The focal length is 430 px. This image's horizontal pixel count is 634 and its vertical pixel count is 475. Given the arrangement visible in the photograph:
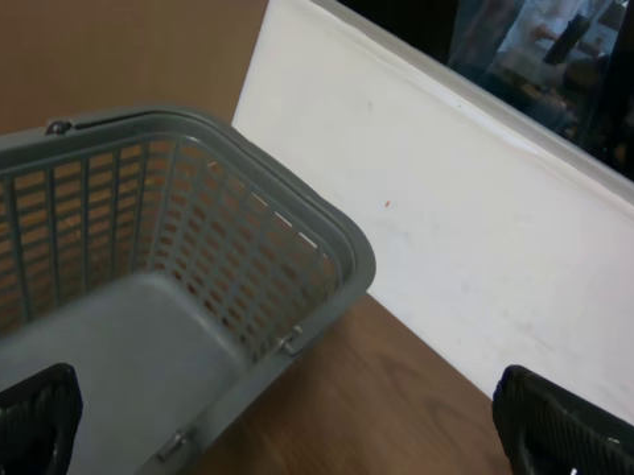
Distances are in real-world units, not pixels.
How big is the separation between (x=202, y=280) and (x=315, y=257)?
216 millimetres

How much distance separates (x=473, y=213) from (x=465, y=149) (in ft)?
0.299

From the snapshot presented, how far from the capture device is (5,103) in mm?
409

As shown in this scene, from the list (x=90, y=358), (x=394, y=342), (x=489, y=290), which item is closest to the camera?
(x=90, y=358)

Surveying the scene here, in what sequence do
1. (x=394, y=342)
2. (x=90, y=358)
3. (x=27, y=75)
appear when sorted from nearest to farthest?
(x=27, y=75) < (x=90, y=358) < (x=394, y=342)

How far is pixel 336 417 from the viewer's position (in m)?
0.586

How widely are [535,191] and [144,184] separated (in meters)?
0.482

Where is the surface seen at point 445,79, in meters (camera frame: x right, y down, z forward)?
(0.169, -0.209, 0.582)

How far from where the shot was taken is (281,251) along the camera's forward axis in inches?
17.30

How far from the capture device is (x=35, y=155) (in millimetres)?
315

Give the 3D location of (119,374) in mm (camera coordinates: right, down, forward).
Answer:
(-227, 157, 474)

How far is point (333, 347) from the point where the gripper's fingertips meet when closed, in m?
0.594

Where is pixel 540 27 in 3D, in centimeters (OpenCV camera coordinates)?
(26.6, -25.2, 53.1)

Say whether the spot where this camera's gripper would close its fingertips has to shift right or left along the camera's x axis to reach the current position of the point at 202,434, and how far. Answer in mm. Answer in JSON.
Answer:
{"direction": "left", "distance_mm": 53}

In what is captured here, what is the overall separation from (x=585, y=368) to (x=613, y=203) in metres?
0.242

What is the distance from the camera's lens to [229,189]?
18.02 inches

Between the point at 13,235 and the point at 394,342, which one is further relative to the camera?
the point at 394,342

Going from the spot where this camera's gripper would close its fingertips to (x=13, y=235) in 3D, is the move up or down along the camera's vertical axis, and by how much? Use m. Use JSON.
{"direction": "up", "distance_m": 0.036}

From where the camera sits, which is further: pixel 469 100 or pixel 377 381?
pixel 377 381

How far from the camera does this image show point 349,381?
63.8 cm

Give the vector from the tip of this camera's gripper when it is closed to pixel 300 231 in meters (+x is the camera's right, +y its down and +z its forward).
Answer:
(-0.009, -0.040, 0.322)

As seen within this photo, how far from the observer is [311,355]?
0.644 meters

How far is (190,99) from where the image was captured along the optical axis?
63.3cm

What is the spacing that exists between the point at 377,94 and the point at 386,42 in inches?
2.69

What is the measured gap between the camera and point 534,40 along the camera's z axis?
539mm

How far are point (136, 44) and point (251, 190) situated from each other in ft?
0.797

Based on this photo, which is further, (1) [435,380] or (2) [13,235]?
(1) [435,380]
